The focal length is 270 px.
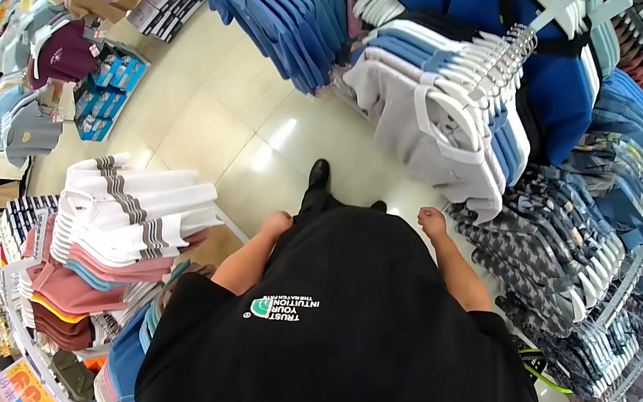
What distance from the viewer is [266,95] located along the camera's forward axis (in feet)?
5.133

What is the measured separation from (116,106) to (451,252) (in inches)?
100.07

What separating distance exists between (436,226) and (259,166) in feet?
3.842

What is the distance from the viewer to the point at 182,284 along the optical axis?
13.46 inches

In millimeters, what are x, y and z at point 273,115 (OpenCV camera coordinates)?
(-288, -525, 1568)

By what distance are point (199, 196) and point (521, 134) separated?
1.366 metres

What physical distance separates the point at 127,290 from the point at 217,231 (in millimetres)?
767

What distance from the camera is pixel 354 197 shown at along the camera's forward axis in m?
1.560

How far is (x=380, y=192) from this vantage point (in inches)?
61.36

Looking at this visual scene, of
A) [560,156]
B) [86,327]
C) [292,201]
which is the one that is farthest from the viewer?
[292,201]

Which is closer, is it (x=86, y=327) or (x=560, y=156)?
(x=560, y=156)

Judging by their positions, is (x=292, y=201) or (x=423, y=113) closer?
(x=423, y=113)

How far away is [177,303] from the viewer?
29.2cm

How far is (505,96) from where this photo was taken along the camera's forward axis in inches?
15.31

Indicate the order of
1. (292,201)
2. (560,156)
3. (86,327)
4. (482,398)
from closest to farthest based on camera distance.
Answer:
(482,398) < (560,156) < (86,327) < (292,201)

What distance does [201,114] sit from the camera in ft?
5.406

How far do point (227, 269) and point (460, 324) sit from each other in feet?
1.292

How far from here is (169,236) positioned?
82.4 cm

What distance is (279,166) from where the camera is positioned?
61.67 inches

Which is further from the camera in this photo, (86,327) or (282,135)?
(282,135)

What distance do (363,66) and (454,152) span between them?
10.70 inches

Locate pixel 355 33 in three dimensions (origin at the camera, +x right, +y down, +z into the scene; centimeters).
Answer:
(10.2, -51.8, 69.9)

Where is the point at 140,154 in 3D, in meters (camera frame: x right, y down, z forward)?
(-1.464, -0.423, 1.809)
